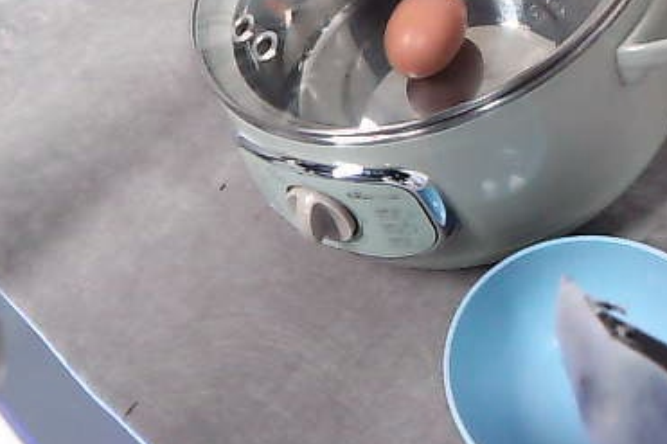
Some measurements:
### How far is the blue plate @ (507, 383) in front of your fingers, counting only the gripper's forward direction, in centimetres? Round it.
20 cm

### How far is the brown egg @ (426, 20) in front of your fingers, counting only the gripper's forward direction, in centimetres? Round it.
32 cm

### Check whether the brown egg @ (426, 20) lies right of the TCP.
yes

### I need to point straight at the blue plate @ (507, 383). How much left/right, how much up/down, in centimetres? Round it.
10 cm right, 16 cm down

